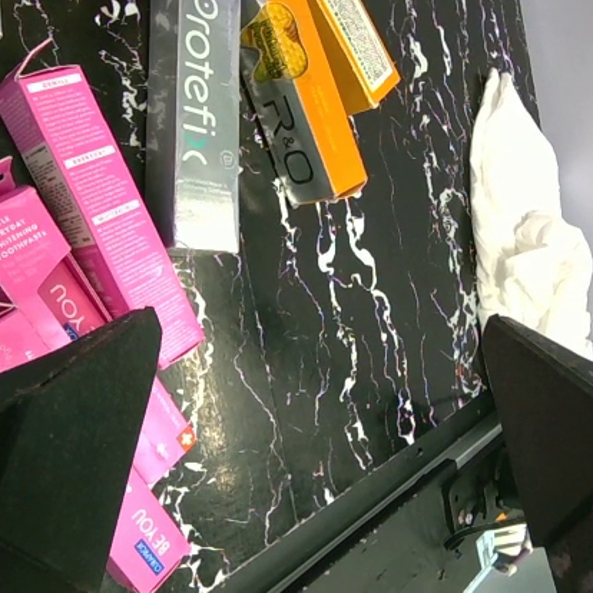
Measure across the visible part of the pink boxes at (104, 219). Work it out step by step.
Real size ≈ 15.7 cm
Edge pixels: (31, 73), (174, 359)
Apparent size = √((174 - 31)² + (359 - 73)²) = 320 px
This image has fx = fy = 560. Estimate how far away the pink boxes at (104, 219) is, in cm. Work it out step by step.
Depth = focal length × real size / apparent size = 560 × 15.7 / 320 = 27.5 cm
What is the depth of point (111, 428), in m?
0.115
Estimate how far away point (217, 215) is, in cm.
32.6
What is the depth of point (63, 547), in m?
0.096
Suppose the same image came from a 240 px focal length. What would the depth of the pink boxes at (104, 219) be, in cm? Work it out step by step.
Depth = focal length × real size / apparent size = 240 × 15.7 / 320 = 11.8 cm
